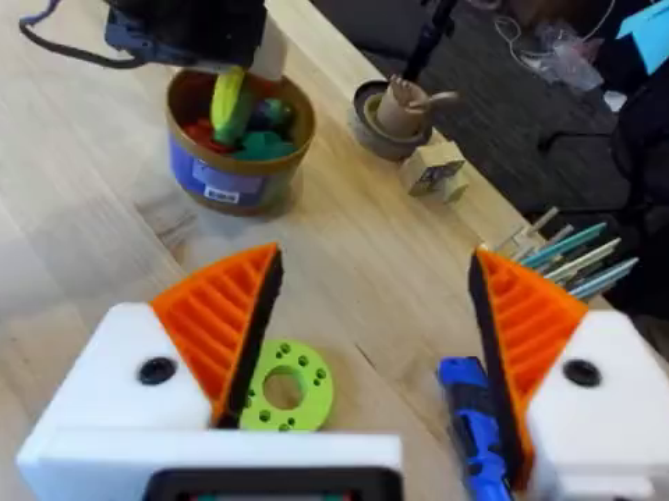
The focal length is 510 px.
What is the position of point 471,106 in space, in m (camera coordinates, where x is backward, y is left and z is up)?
(-2.425, -0.662, 0.697)

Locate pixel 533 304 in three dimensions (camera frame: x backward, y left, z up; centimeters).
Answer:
(-15.3, -6.0, -1.6)

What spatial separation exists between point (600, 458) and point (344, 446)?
2.08 inches

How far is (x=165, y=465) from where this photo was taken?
0.336 ft

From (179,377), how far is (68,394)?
0.024 m

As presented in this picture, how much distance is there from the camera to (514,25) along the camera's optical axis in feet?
9.872

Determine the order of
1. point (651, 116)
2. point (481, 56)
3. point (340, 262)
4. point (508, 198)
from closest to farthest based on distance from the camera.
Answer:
point (340, 262) < point (651, 116) < point (508, 198) < point (481, 56)

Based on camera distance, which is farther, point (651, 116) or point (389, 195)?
point (651, 116)

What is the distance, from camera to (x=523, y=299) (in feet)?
0.511

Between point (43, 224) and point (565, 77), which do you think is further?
point (565, 77)

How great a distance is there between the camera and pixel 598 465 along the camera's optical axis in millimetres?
103

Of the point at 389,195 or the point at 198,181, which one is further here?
the point at 389,195

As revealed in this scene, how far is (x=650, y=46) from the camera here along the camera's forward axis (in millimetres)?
1533

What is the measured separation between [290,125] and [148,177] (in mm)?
155

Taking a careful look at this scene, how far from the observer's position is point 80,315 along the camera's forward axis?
44.1 cm

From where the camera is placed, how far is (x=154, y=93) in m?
0.598

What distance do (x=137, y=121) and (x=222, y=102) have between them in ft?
0.634

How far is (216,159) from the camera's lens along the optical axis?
0.448 m

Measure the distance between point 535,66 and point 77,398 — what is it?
3.122 meters

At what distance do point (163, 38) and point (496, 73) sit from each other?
265.8 centimetres

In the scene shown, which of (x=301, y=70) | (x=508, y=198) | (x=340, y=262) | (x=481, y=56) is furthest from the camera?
(x=481, y=56)

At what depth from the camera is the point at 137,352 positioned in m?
0.131

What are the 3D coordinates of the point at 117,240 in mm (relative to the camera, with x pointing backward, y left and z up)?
(-487, 201, 10)
